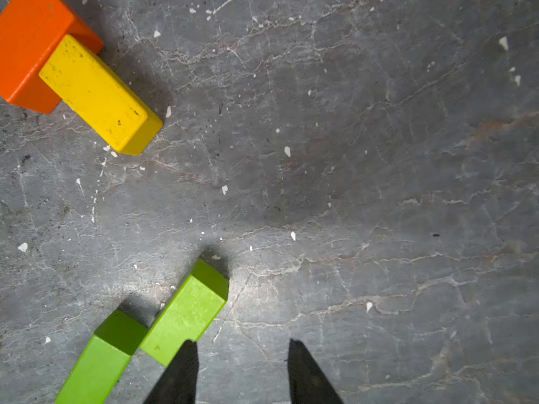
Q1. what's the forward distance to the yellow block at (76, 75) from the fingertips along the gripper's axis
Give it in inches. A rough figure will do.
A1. 3 in more.

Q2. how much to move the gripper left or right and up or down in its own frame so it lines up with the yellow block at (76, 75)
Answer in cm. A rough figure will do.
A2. You'd move 10 cm to the left and 9 cm up.

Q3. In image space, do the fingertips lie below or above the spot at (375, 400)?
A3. In the picture, the fingertips are above the spot at (375, 400).

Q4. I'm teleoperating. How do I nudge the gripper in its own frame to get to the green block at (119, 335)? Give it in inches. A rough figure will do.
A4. Measured from the fingertips in the tool frame, the green block at (119, 335) lies 4 in to the left, 2 in down and 2 in forward.

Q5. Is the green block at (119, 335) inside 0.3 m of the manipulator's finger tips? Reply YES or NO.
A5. YES

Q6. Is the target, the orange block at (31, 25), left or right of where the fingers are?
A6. Left, judging by the image.

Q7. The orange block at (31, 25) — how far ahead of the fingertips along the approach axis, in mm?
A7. It's 93 mm.

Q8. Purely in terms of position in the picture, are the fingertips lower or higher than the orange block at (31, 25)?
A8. In the picture, the fingertips appear lower than the orange block at (31, 25).

